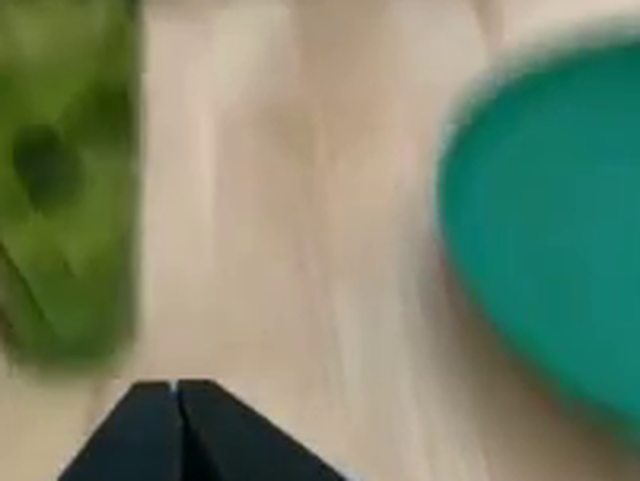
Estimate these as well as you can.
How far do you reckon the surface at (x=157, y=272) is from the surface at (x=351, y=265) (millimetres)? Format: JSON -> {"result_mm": 81}
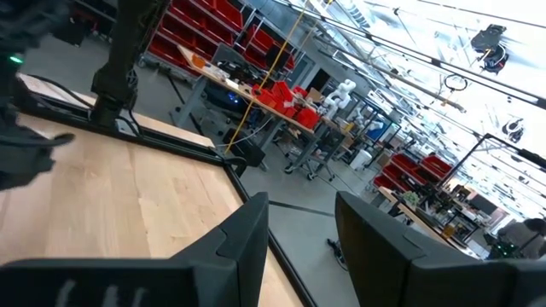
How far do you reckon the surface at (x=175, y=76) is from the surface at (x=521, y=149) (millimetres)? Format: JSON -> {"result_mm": 4758}
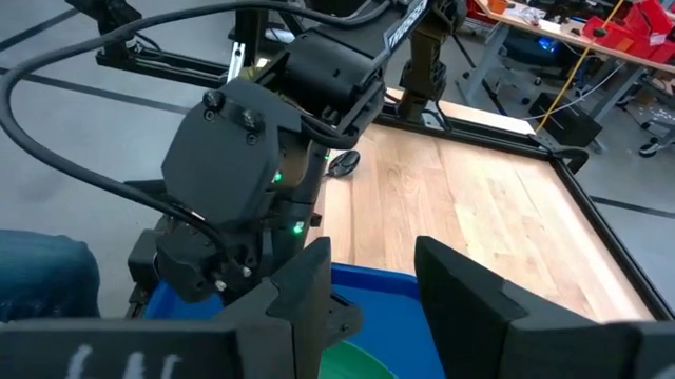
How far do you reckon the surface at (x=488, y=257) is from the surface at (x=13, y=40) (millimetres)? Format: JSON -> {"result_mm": 3139}
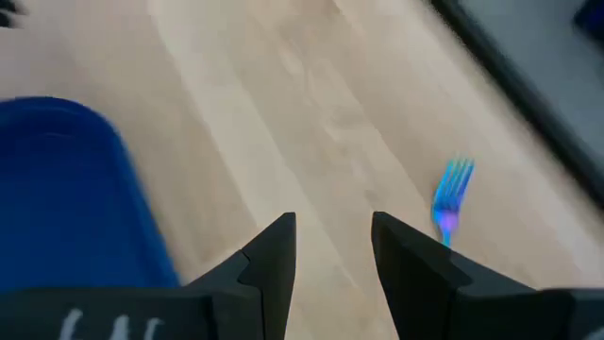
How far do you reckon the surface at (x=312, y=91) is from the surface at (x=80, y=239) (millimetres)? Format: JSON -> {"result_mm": 218}
